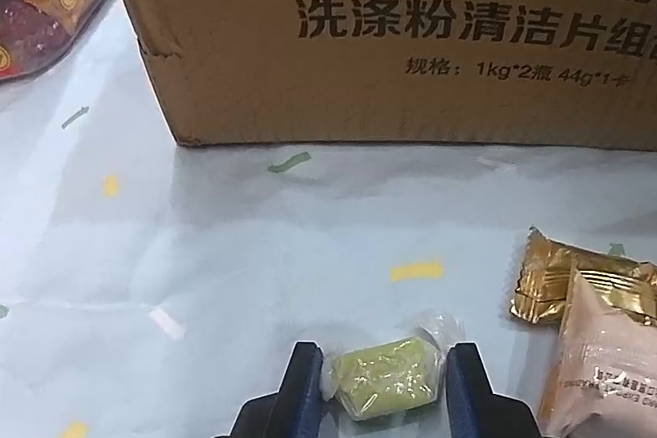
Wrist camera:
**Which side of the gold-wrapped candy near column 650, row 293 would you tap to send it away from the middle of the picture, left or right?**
Left

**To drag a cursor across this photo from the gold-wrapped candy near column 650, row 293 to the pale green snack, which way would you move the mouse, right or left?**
Left

